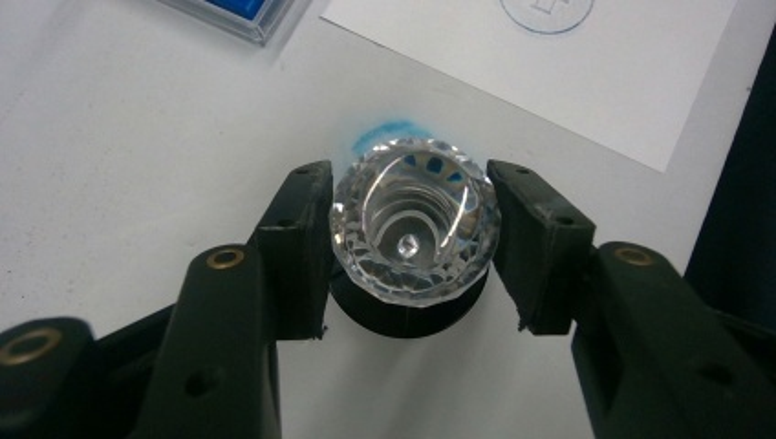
<question>To grasp the round crystal knob, what opening width is needed? Write numbers in words.</question>
<answer>Four centimetres</answer>
